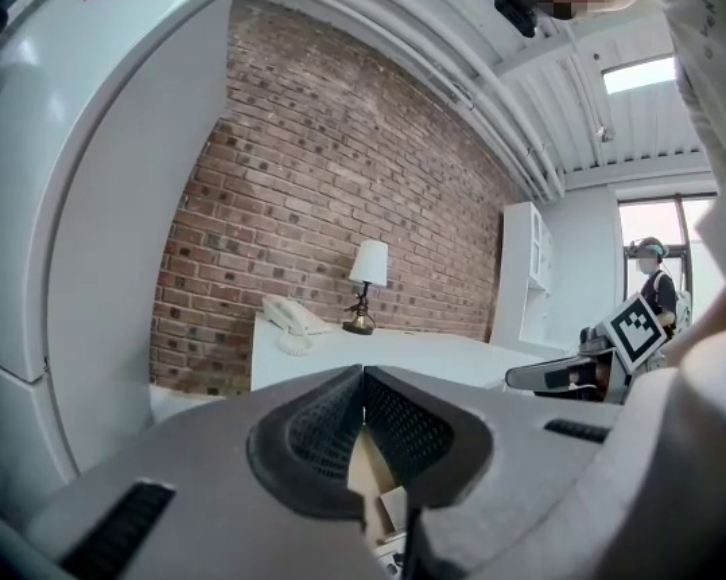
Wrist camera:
How far off is the surface at [400, 93] from whoever took this picture in centimetres? Digits only. 95.4
Distance of the surface at [400, 93] relative to the surface at [291, 198] in centimetres? Digits only. 105.9
How far off is the surface at [291, 198] from whoever took this picture in centimetres? Digits only. 74.8
Which of the surface at [264, 233] and the surface at [474, 106] is at the front, depth-wise? surface at [264, 233]
the depth at the surface at [297, 256] in centimetres? Digits only. 79.0
between the surface at [251, 323] and the surface at [474, 394] which is further from camera surface at [251, 323]
